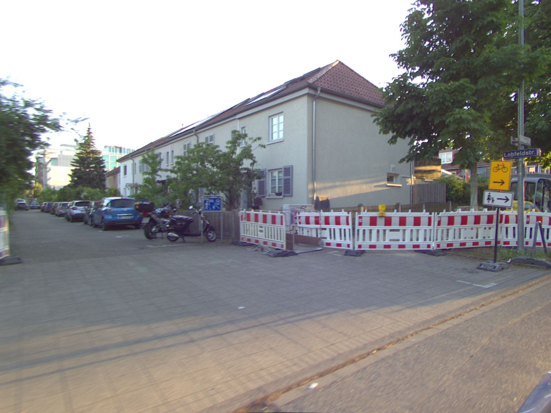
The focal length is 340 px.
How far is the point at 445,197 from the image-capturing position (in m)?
18.2

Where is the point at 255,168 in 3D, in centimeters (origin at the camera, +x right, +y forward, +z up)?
(-106, 1797, 195)

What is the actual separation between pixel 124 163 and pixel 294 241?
34.0 meters

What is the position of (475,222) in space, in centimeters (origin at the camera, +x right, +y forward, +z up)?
(549, 922, -41)

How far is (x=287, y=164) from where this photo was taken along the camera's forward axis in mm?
15621

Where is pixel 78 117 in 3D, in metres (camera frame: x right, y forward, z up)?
(-5.02, 8.85, 2.18)

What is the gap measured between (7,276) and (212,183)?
25.7 feet

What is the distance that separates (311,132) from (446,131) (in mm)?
7199

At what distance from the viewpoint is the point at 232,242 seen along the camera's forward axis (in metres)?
11.0

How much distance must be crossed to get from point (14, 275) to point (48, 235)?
31.0 feet

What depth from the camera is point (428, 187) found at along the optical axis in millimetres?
18969

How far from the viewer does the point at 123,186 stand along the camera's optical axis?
131 feet

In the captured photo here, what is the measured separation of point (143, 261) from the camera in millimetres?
7947

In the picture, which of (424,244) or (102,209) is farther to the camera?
(102,209)

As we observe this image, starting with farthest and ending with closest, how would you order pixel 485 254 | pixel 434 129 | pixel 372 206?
pixel 372 206
pixel 434 129
pixel 485 254

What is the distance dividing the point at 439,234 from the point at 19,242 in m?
14.4

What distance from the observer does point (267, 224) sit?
9.67m

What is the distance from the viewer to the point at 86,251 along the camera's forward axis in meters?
9.37

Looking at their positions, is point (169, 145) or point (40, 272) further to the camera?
point (169, 145)

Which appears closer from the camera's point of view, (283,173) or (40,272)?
(40,272)

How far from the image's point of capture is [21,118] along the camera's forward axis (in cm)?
747

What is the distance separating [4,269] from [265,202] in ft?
37.8

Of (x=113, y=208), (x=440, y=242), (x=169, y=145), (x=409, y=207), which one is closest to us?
(x=440, y=242)
